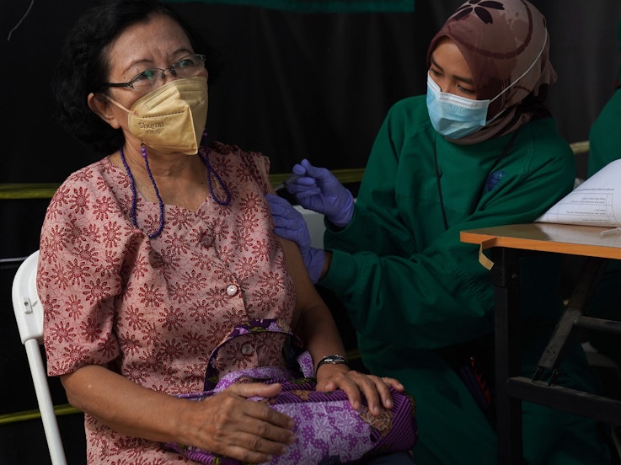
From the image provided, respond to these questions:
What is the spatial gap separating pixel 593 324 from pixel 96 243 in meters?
1.16

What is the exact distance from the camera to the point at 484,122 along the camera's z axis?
2260mm

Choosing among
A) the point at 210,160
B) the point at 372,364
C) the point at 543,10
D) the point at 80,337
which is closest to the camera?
the point at 80,337

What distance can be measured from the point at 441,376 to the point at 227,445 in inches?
39.4

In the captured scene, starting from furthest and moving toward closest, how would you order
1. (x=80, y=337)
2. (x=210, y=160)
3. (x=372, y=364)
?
(x=372, y=364)
(x=210, y=160)
(x=80, y=337)

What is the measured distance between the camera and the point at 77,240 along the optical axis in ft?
5.72

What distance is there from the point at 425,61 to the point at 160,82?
5.11 ft

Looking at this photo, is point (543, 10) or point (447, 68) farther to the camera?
point (543, 10)

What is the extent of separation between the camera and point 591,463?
227 cm

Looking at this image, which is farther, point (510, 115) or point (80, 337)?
point (510, 115)

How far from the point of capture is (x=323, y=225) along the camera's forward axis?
9.25 ft

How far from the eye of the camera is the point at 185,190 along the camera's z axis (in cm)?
194

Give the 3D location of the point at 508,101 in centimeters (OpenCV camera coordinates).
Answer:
(55, -36, 228)

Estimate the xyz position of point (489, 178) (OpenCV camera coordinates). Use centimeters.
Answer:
(51, -15, 236)

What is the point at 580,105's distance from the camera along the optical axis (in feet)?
12.2

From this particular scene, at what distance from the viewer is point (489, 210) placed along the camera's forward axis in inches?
90.1

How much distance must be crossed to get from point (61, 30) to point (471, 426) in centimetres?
163

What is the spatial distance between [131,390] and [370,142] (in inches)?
65.5

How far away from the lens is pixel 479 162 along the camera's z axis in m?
2.36

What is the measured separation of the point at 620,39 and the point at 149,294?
2285 mm

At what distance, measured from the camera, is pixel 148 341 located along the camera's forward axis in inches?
68.8

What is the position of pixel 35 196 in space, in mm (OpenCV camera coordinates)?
(-803, -105, 2439)
